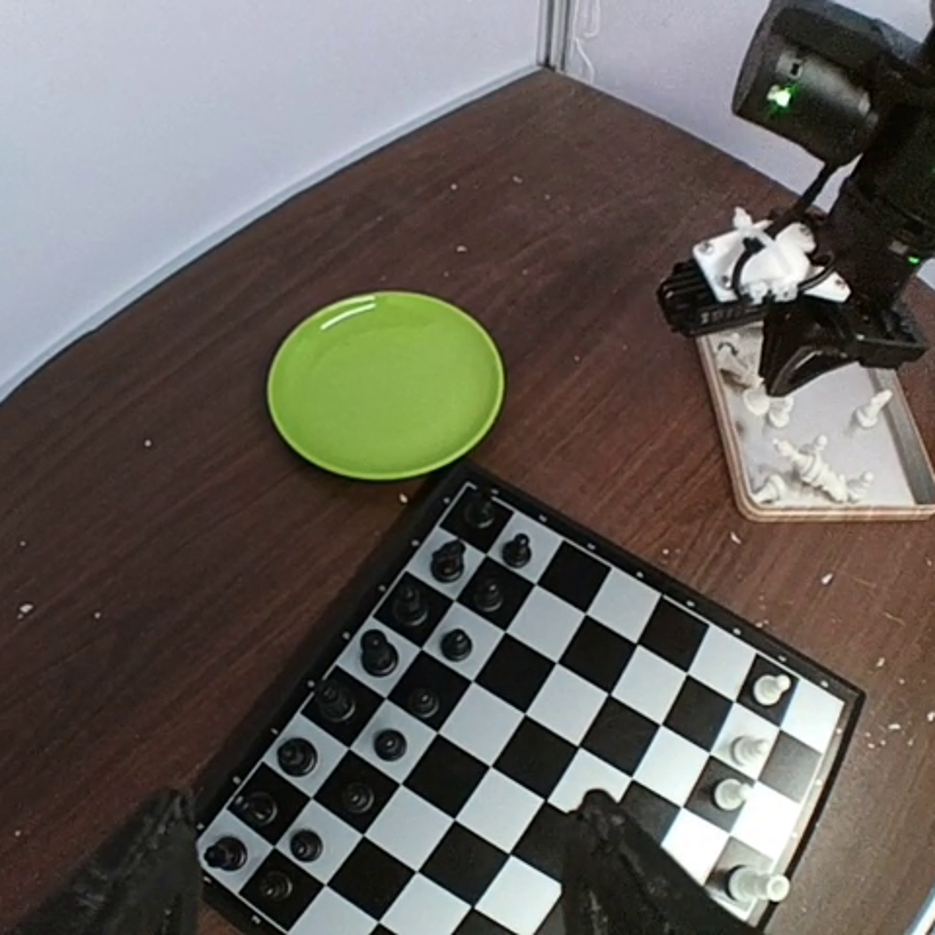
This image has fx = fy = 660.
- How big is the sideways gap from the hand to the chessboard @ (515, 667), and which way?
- right: 2.7 in
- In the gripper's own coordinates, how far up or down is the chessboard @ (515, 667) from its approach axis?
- down: 5.1 in
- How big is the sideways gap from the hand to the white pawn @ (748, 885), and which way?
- right: 7.1 in
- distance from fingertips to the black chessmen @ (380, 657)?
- 9.1 in
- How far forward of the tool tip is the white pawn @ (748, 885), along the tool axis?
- 3.2 in
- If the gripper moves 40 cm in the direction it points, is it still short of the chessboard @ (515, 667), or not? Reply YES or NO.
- NO
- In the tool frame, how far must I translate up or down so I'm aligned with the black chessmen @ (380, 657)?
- down: 4.9 in
